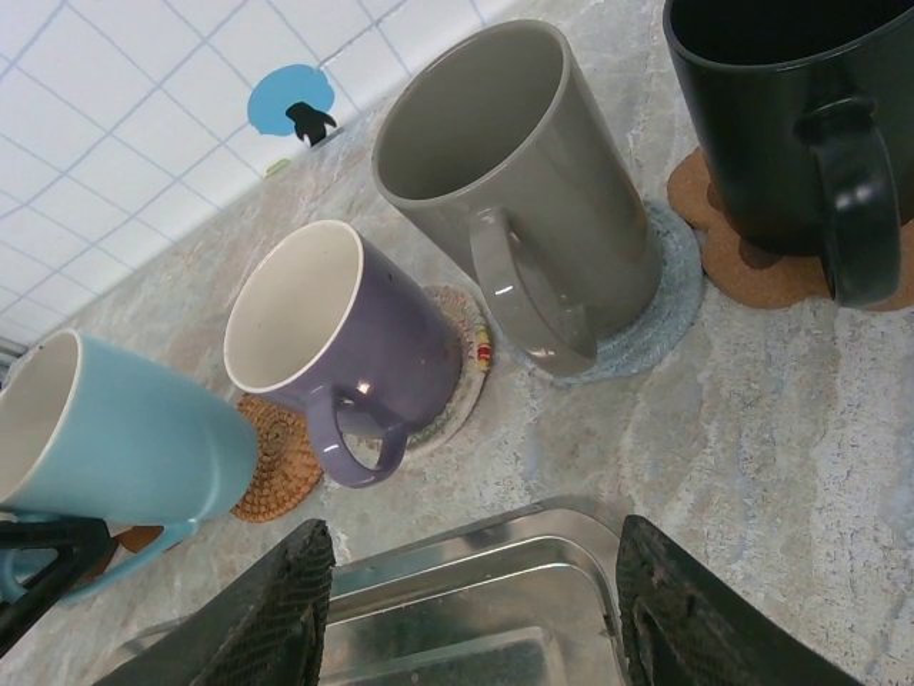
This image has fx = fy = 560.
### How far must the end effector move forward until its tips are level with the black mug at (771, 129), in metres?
It's 0.112 metres.

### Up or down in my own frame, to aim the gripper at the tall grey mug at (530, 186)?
To aim directly at the tall grey mug at (530, 186), the end effector must shift, in its own frame, up.

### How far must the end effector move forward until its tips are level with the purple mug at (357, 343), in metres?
It's 0.134 metres.

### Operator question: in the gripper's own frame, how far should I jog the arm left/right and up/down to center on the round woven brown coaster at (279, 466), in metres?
Move 0.116 metres to the left and 0.143 metres down.

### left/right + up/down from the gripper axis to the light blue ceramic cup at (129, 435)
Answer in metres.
The alignment correction needed for the light blue ceramic cup at (129, 435) in the end effector's frame is 0.150 metres to the left and 0.070 metres down.

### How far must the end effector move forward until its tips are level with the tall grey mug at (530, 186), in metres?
It's 0.109 metres.

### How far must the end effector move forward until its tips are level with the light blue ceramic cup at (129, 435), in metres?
It's 0.129 metres.

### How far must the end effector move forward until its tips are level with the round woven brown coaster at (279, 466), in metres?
It's 0.201 metres.

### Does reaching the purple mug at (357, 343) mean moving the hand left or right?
It's left for the purple mug at (357, 343).

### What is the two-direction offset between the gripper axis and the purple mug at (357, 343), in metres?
The sideways and vertical offset from the gripper's axis to the purple mug at (357, 343) is 0.046 metres to the left and 0.027 metres down.

